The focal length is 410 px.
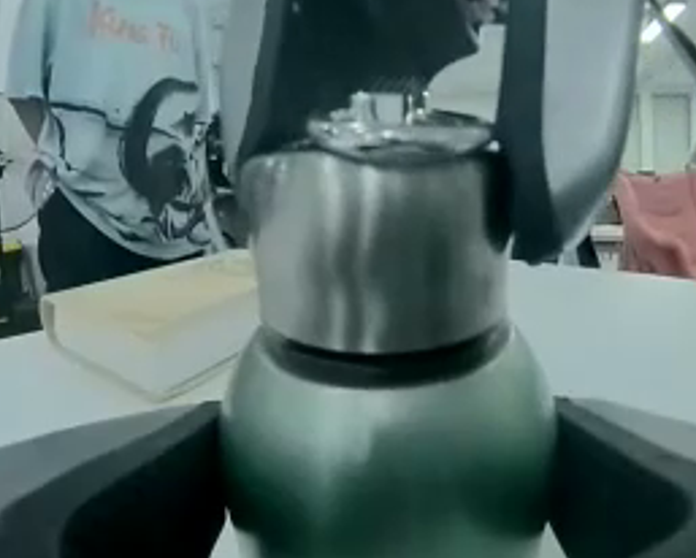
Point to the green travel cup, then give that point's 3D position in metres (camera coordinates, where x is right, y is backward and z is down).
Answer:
[383, 472], at (0.006, -0.071, 0.035)

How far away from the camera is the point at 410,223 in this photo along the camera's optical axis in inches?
2.53

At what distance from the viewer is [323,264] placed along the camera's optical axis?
68mm

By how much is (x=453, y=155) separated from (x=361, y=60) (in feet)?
0.206

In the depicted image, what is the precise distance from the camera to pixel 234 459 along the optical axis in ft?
0.284

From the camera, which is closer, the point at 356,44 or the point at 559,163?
the point at 559,163

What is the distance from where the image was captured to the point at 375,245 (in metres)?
0.065

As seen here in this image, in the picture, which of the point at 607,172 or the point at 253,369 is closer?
the point at 607,172

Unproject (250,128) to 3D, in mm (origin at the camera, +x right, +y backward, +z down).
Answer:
(-21, -83, -32)

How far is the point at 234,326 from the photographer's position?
0.960 feet

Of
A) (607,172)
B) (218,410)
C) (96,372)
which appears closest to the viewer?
(607,172)

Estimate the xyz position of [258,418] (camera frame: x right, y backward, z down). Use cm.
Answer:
(-1.8, -8.1, 2.8)

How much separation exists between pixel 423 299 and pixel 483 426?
0.093 ft

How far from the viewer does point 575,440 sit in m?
0.087

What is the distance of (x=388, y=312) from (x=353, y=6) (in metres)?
0.085

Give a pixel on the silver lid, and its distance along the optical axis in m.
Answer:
(372, 239), 0.065 m

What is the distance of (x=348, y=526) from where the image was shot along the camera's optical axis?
7.4 cm

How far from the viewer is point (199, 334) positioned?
26.1 cm
